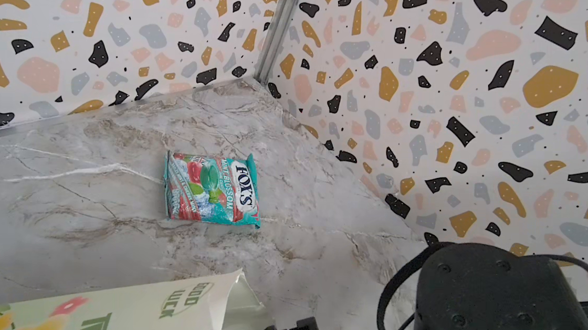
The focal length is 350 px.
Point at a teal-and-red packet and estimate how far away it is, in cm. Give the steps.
Location: (209, 183)
Edges: (165, 187), (256, 191)
Span in the image = √((256 − 165)² + (191 − 187)²) = 91 px
Physical span ≈ 13.8 cm
Distance = focal length × physical span ÷ span in the image = 350 × 13.8 ÷ 91 = 53.1 cm
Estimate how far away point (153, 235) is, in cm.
48.9
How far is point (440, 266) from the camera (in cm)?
18.4
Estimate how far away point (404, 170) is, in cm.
73.8
